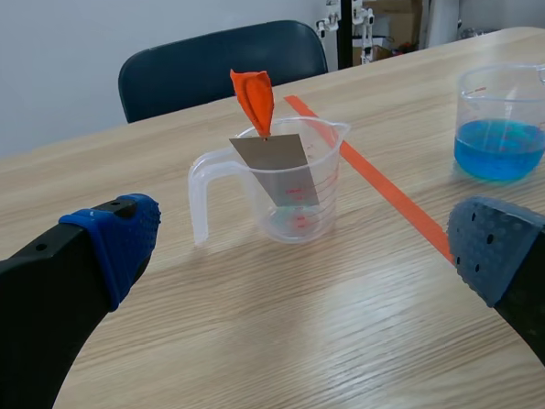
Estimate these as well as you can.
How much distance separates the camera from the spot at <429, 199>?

0.347 metres

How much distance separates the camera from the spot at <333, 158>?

0.272 metres

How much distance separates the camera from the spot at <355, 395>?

0.209 metres

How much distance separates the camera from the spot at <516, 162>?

0.335 metres

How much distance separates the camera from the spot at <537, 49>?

0.632 metres

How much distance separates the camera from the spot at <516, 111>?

0.303 metres

